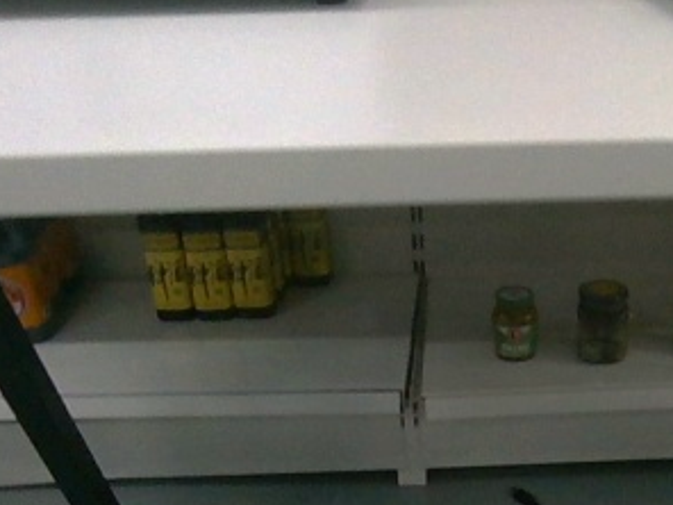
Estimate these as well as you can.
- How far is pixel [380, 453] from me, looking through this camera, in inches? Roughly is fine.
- Around 52 inches
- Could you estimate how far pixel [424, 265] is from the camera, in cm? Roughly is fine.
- Around 164 centimetres
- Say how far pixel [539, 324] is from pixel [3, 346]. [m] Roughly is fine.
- Around 0.79 metres
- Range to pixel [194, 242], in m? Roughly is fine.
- Around 1.46 metres
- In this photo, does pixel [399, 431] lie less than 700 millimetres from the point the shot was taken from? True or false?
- False
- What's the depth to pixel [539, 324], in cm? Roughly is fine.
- Around 143 centimetres
